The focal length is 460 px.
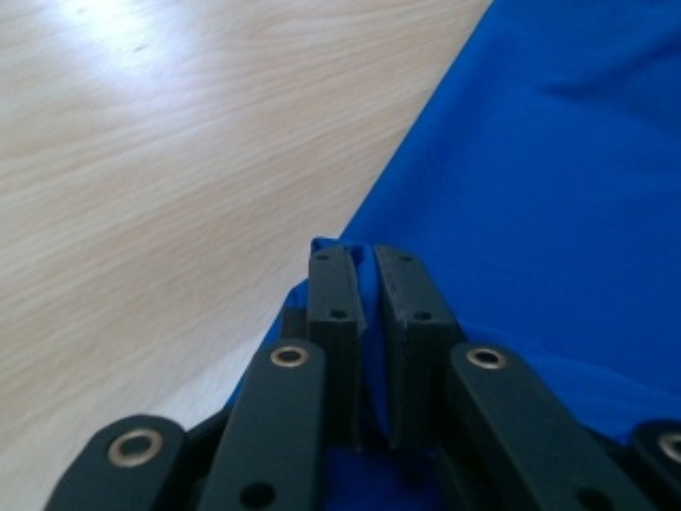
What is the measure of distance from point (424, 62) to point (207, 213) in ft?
0.33

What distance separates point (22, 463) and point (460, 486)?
91mm

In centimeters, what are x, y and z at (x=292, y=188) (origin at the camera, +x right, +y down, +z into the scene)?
(-1.5, -2.0, 13.9)

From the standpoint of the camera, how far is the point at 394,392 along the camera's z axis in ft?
0.26

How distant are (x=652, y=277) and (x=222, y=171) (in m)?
0.12

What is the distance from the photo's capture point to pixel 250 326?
11.5 centimetres

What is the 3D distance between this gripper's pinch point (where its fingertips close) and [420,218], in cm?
2.5

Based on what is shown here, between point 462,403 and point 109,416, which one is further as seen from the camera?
point 109,416

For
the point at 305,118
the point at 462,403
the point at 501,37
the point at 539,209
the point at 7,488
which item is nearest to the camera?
the point at 462,403

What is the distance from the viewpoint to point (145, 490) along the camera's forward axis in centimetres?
5.1

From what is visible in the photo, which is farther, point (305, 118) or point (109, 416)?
point (305, 118)

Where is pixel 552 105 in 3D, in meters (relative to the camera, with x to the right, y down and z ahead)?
(0.074, -0.053, 0.165)

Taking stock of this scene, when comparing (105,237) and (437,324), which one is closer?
(437,324)

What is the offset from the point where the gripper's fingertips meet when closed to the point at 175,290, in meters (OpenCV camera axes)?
(-0.048, 0.002, 0.005)

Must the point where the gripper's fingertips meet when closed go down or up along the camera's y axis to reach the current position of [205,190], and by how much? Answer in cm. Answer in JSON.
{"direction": "up", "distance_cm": 2.7}

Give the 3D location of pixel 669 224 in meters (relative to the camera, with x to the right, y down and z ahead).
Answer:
(0.084, -0.008, 0.122)

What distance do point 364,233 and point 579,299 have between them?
0.165ft

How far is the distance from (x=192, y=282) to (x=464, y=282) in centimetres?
6.9

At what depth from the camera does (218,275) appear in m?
0.12

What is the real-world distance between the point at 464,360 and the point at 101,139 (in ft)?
0.44

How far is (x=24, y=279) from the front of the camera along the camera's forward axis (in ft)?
0.39

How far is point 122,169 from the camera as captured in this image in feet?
0.46

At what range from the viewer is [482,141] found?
0.484 feet

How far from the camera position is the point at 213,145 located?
146 millimetres

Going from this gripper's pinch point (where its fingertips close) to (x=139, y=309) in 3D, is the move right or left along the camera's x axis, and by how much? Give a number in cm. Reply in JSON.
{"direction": "left", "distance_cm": 5.6}

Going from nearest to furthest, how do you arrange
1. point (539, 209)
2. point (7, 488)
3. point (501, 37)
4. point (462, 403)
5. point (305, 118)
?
point (462, 403) < point (7, 488) < point (539, 209) < point (305, 118) < point (501, 37)

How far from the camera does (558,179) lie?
5.33 inches
